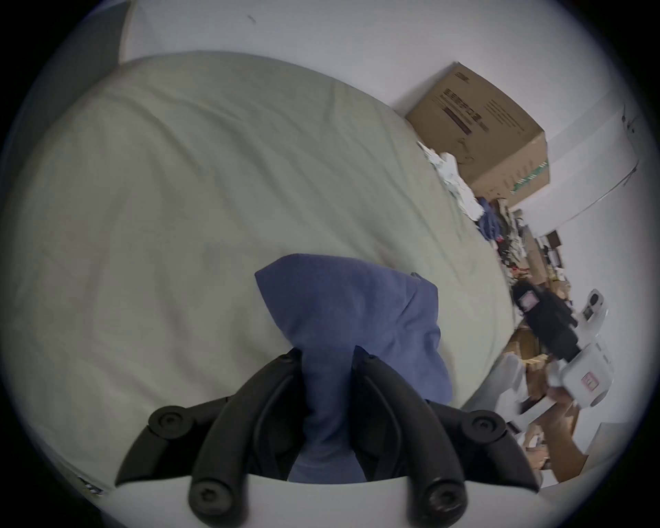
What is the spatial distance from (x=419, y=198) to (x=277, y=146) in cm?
33.2

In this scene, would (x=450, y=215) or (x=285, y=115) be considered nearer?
(x=285, y=115)

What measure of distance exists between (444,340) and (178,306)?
0.368 meters

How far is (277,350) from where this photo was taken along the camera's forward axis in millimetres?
164

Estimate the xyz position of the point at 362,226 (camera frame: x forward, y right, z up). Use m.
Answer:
(0.276, 0.046, 0.056)

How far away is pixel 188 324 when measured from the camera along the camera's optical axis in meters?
0.135

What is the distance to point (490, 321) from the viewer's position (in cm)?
41.0

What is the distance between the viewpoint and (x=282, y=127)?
28.4 cm

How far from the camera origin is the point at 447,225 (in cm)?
44.1

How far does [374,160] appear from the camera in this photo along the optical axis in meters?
0.380

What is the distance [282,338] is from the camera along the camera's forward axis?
0.561 ft

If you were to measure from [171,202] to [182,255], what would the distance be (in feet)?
0.218

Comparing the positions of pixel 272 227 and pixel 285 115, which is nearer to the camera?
pixel 272 227

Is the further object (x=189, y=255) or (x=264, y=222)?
(x=264, y=222)

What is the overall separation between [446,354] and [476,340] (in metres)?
0.152

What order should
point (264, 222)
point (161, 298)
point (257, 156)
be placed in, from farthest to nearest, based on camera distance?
1. point (257, 156)
2. point (264, 222)
3. point (161, 298)

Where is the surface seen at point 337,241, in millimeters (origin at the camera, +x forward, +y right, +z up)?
(243, 9, 30)

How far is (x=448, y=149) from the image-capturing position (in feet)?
2.228

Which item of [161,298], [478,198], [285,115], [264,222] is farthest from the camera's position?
[478,198]

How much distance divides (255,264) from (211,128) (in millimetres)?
232

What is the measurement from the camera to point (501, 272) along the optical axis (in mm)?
632

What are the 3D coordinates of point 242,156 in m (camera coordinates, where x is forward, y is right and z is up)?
(0.220, -0.118, 0.145)

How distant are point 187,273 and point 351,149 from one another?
0.366m
